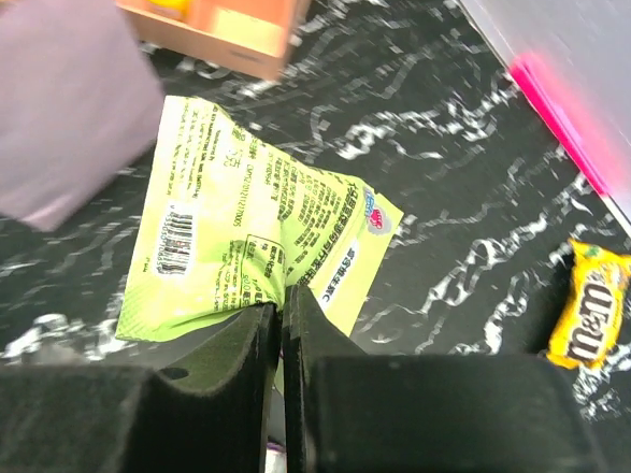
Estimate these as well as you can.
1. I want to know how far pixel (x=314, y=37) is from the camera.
16.8 inches
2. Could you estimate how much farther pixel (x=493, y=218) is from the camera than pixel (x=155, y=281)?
11.4 inches
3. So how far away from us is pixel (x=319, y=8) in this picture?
17.1 inches
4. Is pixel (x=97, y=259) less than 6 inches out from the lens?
nope
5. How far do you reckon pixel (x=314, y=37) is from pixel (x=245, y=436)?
16.7 inches
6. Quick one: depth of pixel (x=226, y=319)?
4.5 inches
